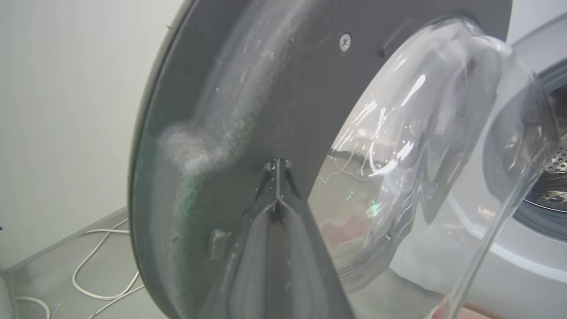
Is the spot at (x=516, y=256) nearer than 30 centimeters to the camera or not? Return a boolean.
false
